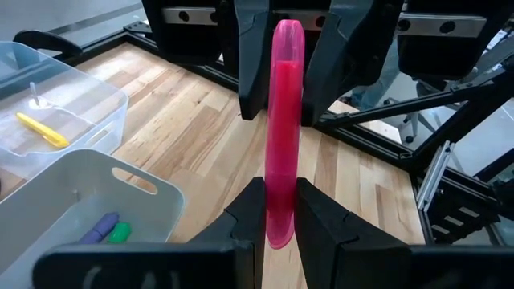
Operator: How long is the pink marker at pixel (287, 50), as best you can tell? Round it.
Robot: 8 cm
Operator: Can I get the width of the pink marker at pixel (287, 50)? Round it.
Robot: 1 cm
Operator: closer one? the yellow marker at pixel (49, 133) / the pink marker at pixel (287, 50)
Robot: the pink marker
